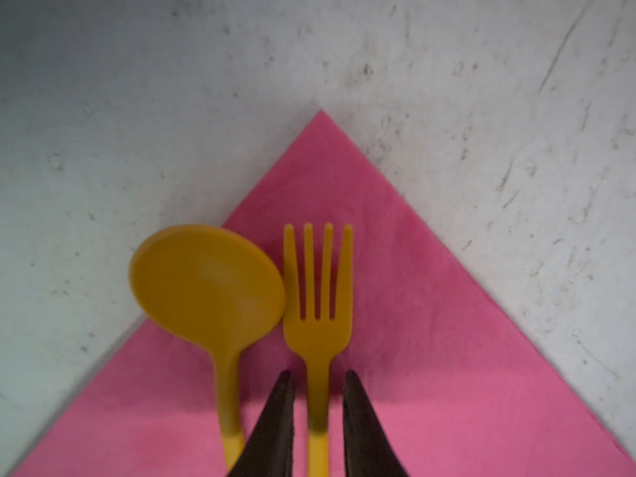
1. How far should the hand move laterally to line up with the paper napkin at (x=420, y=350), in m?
Close to 0.036 meters right.
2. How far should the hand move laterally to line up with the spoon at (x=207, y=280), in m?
Close to 0.029 meters left.
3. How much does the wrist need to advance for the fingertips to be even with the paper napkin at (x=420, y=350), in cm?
Approximately 0.5 centimeters.
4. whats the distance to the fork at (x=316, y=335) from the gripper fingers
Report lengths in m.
0.022 meters from the fingertips.
